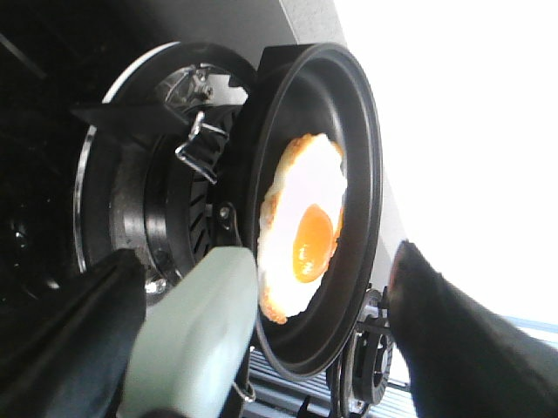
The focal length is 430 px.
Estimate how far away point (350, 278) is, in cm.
27.9
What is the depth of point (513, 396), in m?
0.067
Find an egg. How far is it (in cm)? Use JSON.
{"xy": [301, 212], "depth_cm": 22.1}
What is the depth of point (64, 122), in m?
0.180
